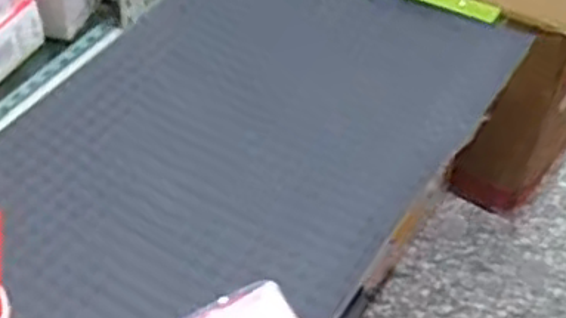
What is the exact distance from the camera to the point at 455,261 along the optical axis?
1.39 metres

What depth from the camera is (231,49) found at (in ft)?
3.97

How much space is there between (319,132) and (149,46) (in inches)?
10.70

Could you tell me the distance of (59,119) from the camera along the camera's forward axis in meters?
1.21

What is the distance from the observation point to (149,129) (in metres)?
1.24

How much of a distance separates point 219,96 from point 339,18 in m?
0.21

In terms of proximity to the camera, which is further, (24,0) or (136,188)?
(136,188)

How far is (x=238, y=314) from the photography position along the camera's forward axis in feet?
1.34

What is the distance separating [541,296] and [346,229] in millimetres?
319

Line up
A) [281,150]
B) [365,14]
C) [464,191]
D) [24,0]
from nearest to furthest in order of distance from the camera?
[24,0], [365,14], [281,150], [464,191]

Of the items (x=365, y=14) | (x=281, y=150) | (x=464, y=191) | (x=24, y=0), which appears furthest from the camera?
(x=464, y=191)

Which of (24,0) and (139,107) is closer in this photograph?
(24,0)

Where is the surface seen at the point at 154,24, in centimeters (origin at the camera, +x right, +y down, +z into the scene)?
(-17.8, -18.6, 118.2)

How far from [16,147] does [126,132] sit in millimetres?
156

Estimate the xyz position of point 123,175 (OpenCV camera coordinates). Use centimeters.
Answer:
(-23.0, 2.3, 122.2)

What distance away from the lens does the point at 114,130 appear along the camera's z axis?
122.3 centimetres

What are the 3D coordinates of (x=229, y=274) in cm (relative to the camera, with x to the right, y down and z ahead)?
(-7.9, 16.8, 125.5)

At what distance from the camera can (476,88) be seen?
1168mm

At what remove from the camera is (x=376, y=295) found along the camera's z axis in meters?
1.32

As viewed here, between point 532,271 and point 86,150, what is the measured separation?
0.71 meters

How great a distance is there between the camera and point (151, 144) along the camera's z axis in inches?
48.76

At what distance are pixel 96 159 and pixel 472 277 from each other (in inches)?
23.81

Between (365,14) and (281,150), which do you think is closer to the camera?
(365,14)
